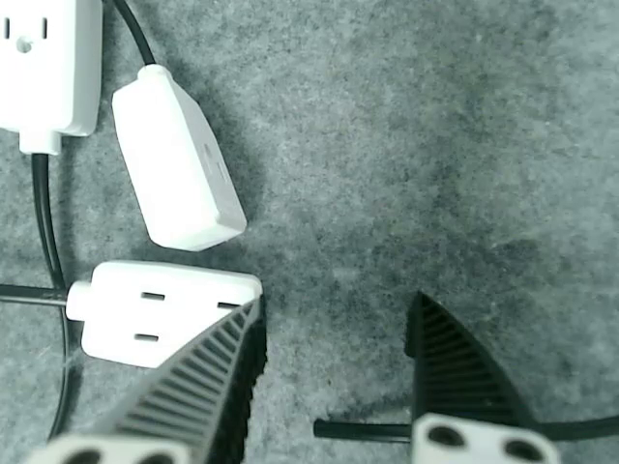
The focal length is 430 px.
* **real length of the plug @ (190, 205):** 2 in
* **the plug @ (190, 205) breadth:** 1 in
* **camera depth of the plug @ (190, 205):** 5 in
